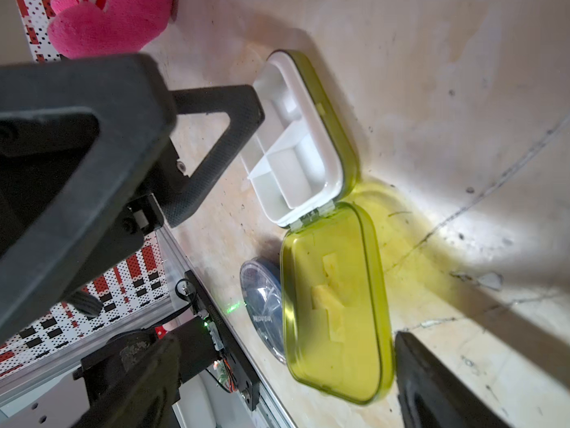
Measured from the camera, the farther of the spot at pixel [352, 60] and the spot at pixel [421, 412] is the spot at pixel [352, 60].
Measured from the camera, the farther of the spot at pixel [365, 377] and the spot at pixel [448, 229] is the spot at pixel [365, 377].
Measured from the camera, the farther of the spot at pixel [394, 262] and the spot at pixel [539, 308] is the spot at pixel [394, 262].
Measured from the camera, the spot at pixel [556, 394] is 3 inches away.
